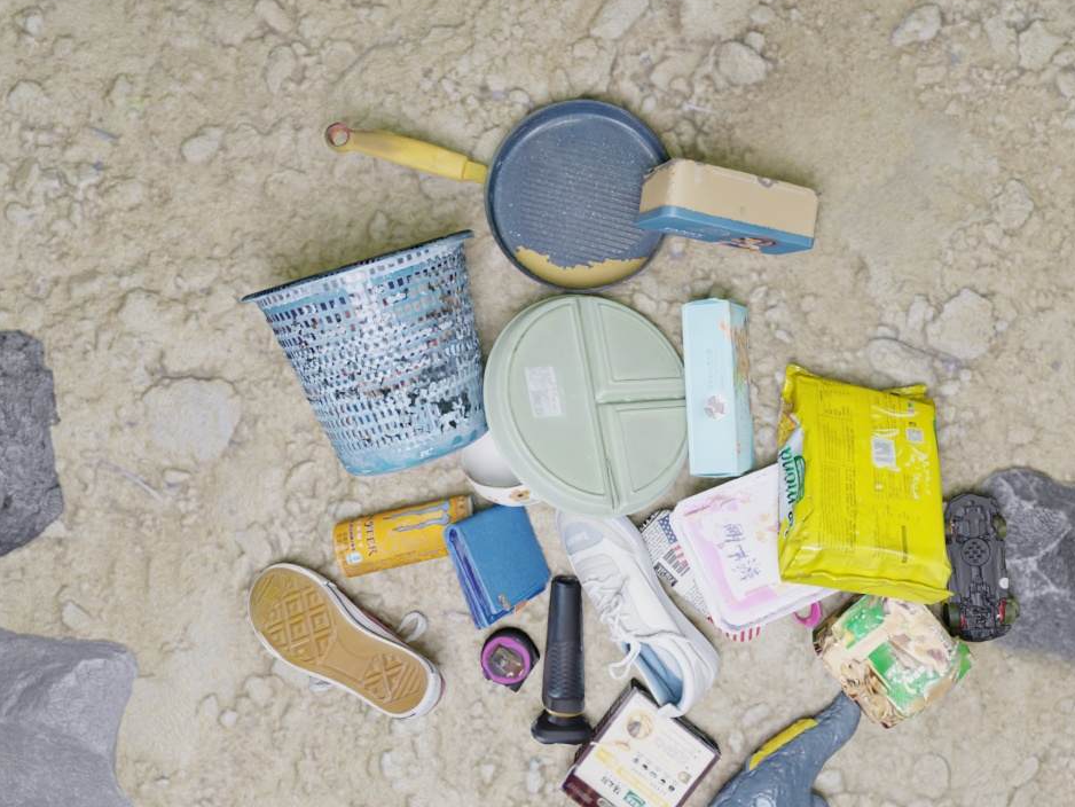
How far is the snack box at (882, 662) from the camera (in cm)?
103.7
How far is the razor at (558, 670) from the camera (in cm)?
107.2
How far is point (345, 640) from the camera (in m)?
1.017
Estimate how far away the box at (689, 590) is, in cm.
107.8
